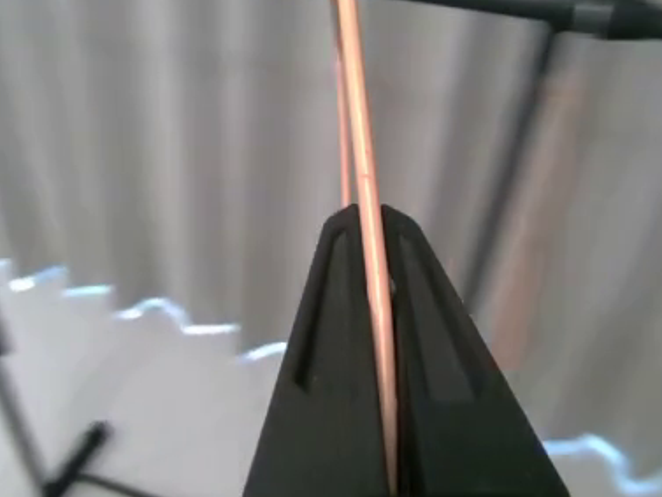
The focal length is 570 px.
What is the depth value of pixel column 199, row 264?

approximately 148.8 centimeters

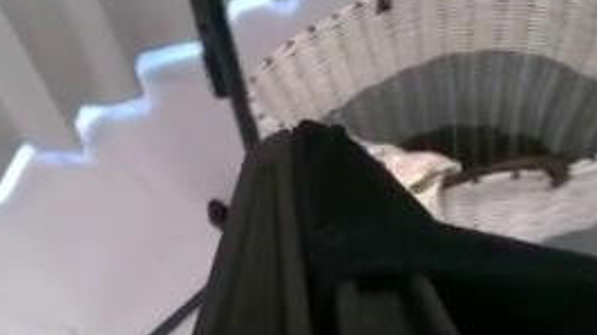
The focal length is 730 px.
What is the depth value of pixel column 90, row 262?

approximately 127.7 centimeters

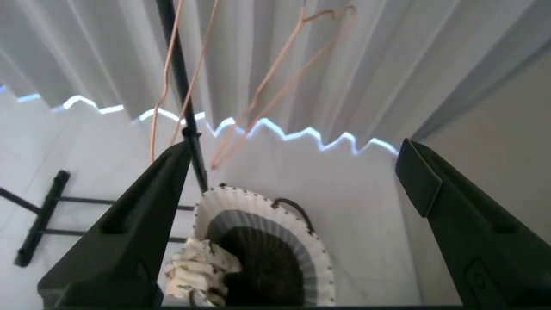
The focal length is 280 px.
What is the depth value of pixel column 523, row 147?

approximately 87.9 centimeters

